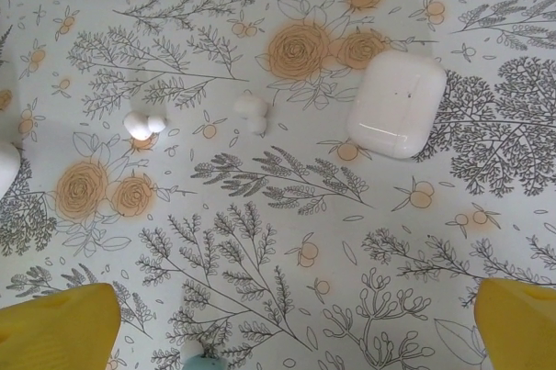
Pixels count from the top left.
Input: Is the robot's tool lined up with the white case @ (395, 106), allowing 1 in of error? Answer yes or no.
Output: no
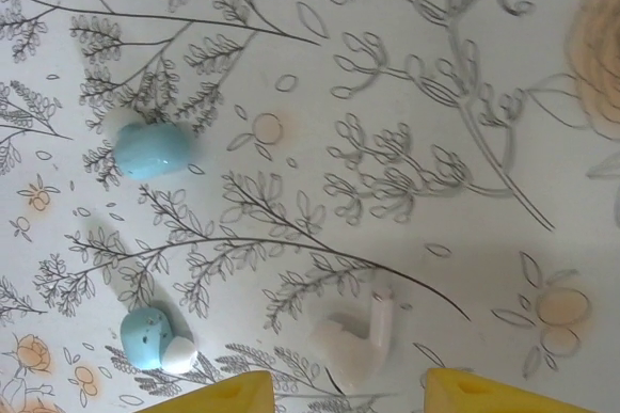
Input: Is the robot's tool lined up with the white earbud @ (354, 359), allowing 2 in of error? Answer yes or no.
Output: yes
